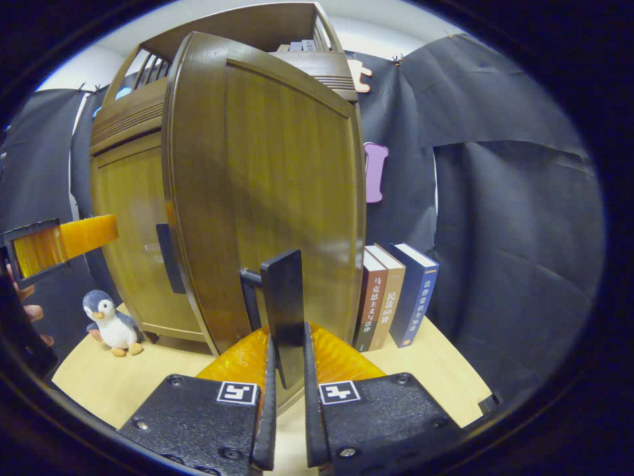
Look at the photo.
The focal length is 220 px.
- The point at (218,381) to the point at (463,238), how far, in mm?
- 845 mm
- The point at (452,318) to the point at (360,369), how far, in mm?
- 835 mm
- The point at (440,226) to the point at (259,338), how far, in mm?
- 912 mm
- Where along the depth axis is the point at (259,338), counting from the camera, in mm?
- 105 mm
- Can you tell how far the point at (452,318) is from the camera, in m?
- 0.661 m
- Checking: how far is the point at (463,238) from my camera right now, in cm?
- 65.7 cm
